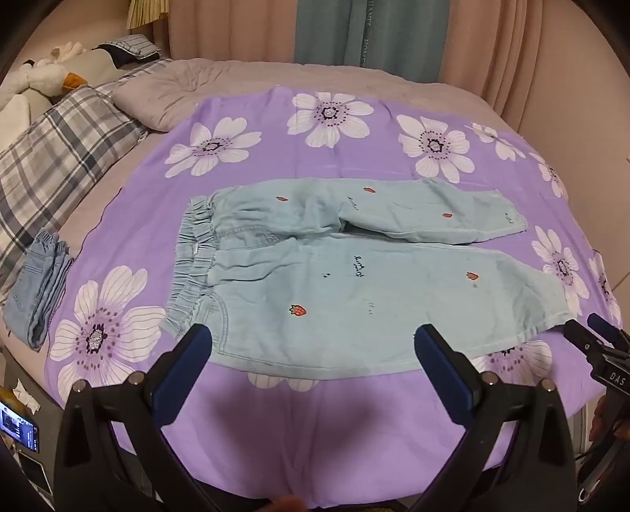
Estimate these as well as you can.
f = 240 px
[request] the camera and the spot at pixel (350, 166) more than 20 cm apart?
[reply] Yes
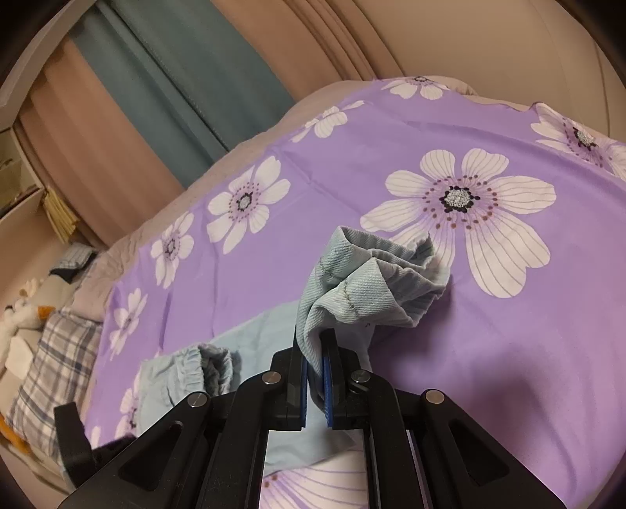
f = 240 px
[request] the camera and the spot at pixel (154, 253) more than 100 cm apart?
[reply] No
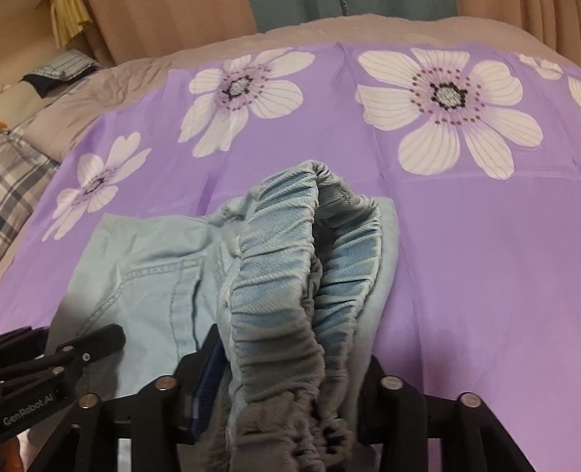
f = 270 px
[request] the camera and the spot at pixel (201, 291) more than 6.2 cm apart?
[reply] Yes
